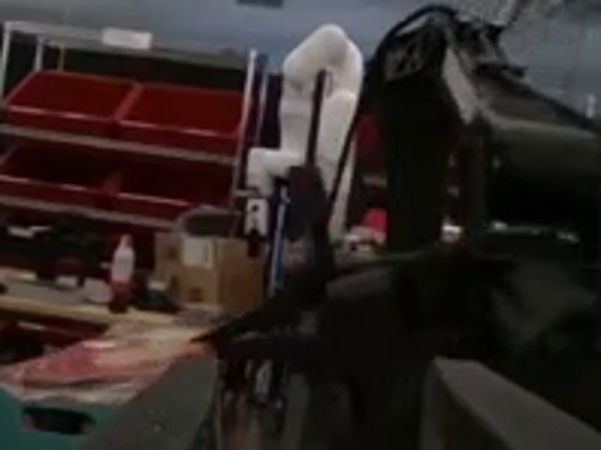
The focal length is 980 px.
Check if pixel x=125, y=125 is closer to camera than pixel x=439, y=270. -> No
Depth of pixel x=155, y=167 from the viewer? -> Approximately 11.5ft
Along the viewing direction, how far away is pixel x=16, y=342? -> Approximately 10.1ft
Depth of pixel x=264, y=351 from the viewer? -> Approximately 1.9ft
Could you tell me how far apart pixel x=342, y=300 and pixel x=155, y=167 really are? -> Approximately 10.0ft
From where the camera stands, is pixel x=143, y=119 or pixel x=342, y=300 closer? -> Pixel x=342, y=300
